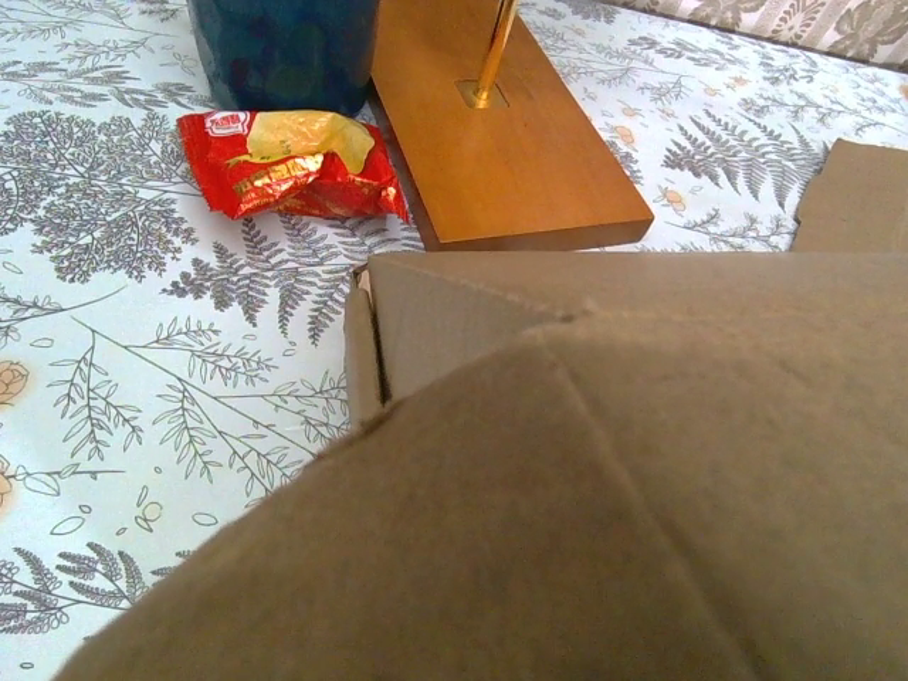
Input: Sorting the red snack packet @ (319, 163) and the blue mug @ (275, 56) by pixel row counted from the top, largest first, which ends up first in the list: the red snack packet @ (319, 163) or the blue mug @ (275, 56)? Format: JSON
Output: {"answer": "the red snack packet"}
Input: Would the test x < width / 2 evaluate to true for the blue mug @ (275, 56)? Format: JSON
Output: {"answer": "yes"}
